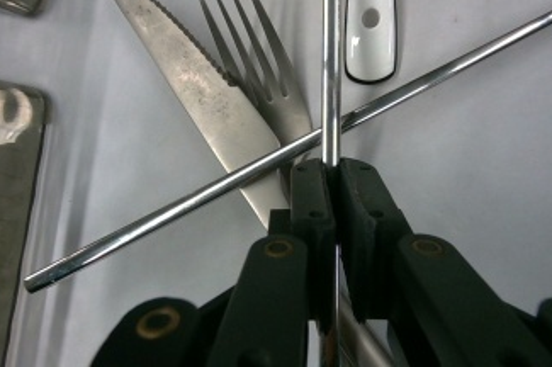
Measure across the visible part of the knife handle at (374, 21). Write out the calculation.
Actual size ≈ 1.6 cm
Edge pixels: (347, 21), (394, 21)
Apparent size = 394 − 347 = 47 px
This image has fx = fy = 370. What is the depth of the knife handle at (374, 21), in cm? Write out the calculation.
Distance = focal length × actual size / apparent size = 370 × 1.6 / 47 = 12.6 cm
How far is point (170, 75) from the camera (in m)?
0.13
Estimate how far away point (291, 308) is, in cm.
5.4
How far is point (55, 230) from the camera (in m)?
0.16
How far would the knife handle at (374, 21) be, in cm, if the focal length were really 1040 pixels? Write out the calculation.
Distance = focal length × actual size / apparent size = 1040 × 1.6 / 47 = 35.4 cm
